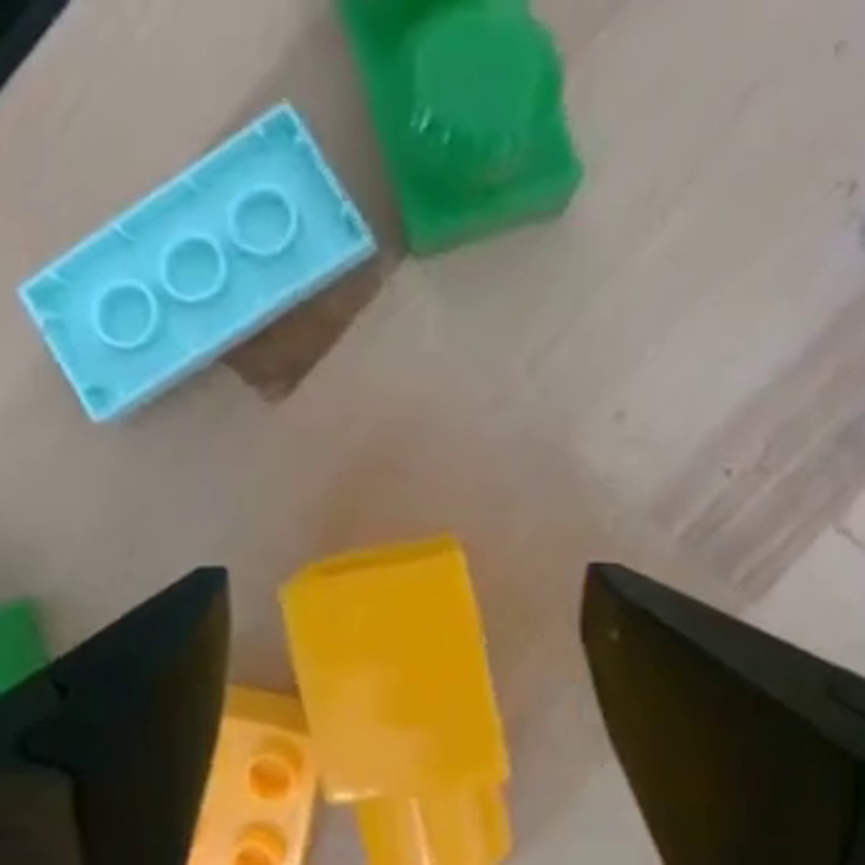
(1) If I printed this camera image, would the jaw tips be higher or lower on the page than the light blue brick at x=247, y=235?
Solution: lower
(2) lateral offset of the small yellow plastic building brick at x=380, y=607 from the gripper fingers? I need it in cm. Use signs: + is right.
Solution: -0.2
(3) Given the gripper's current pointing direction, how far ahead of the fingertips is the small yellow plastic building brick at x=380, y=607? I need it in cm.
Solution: 1.7
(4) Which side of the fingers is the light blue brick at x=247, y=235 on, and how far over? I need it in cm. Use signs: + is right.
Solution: -2.6
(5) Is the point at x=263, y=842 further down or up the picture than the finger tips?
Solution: down
